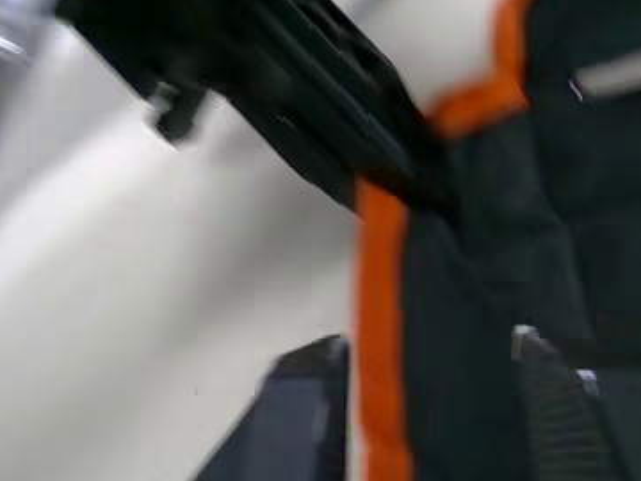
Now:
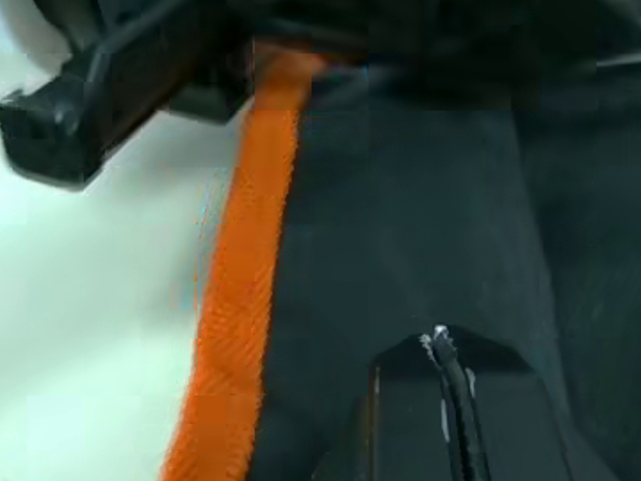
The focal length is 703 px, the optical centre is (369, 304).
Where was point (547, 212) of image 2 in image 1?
[585, 238]
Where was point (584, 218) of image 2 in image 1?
[614, 240]
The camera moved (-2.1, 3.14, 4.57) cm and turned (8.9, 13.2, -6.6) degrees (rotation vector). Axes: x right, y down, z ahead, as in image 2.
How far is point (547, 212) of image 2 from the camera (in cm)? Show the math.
In image 1: (585, 238)
Lens distortion: small
With the camera's turn undone = (585, 238) rotated by (-8.9, -13.2, 6.6) degrees = (416, 363)
Shift in y = 363 - 212 = 151 px
Pixels from centre = 363 - 304 = 59 px
Depth = (focal length * move down - pixels from centre * move ahead) / shift = (703 * 3.14 - 59 * 4.57) / 151 = (2207.42 - 269.63) / 151 = 1937.79 / 151 = 12.8 cm
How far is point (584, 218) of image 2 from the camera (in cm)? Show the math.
In image 1: (614, 240)
Lens distortion: small
With the camera's turn undone = (614, 240) rotated by (-8.9, -13.2, 6.6) degrees = (442, 368)
Shift in y = 368 - 218 = 150 px
Pixels from centre = 368 - 304 = 64 px
Depth = (focal length * move down - pixels from centre * move ahead) / shift = (703 * 3.14 - 64 * 4.57) / 150 = (2207.42 - 292.48) / 150 = 1914.94 / 150 = 12.8 cm
